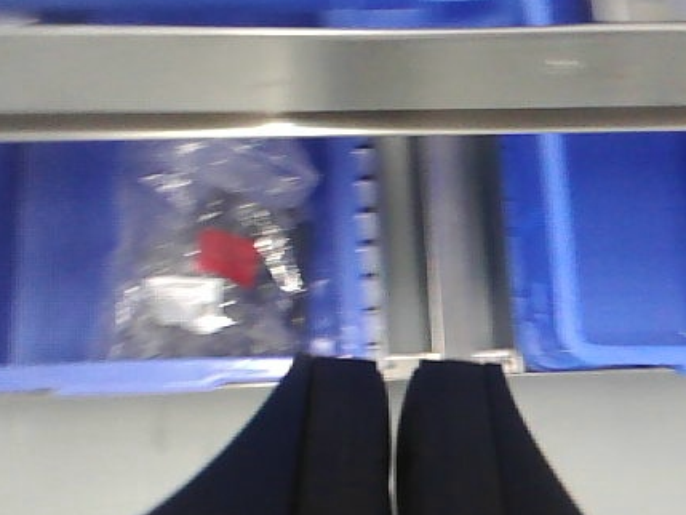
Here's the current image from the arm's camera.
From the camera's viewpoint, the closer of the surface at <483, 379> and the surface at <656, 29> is the surface at <483, 379>.
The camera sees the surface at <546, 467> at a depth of 3.8 inches.
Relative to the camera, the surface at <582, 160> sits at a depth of 34.0 inches.
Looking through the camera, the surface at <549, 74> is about 11.4 inches away.
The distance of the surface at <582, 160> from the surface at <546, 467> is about 32.1 inches.
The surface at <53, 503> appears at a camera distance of 36.8 inches.
